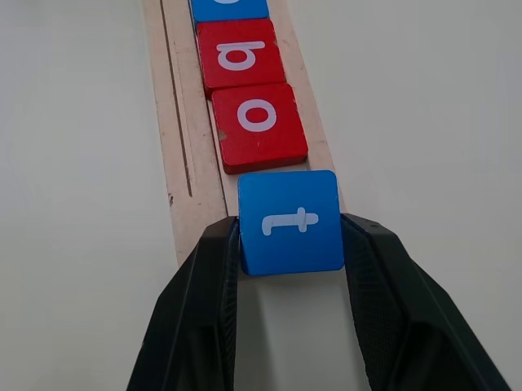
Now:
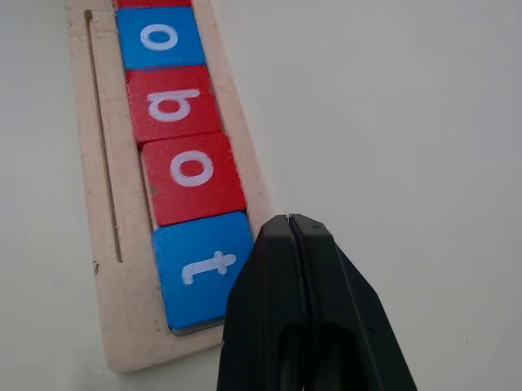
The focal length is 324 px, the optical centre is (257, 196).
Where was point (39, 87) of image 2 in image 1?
[109, 48]
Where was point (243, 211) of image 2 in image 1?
[306, 157]
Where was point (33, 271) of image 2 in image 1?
[116, 211]
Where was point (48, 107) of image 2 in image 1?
[118, 65]
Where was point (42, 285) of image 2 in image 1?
[123, 223]
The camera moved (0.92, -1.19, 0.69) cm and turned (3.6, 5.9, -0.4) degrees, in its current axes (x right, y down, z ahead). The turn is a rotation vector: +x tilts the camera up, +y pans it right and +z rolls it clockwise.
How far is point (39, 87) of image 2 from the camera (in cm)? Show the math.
Same point in image 1: (109, 48)
Lens distortion: small
With the camera's turn undone = (109, 48) rotated by (-3.6, -5.9, 0.4) degrees = (72, 64)
Disparity in x = 72 - 39 = 33 px
Pixels from centre = 72 - 257 = -185 px
Depth = (focal length * move right - pixels from centre * move ahead) / disparity = (324 * 0.92 - (-185) * 0.69) / 33 = (298.08 - (-127.65)) / 33 = 425.73 / 33 = 12.9 cm
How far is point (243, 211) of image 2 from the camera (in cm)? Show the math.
Same point in image 1: (306, 157)
Lens distortion: small
With the camera's turn undone = (306, 157) rotated by (-3.6, -5.9, 0.4) degrees = (272, 178)
Disparity in y = 178 - 211 = -33 px
Pixels from centre = 178 - 196 = -18 px
Depth = (focal length * move down - pixels from centre * move ahead) / disparity = (324 * (-1.19) - (-18) * 0.69) / (-33) = (-385.56 - (-12.42)) / (-33) = -373.14 / (-33) = 11.3 cm
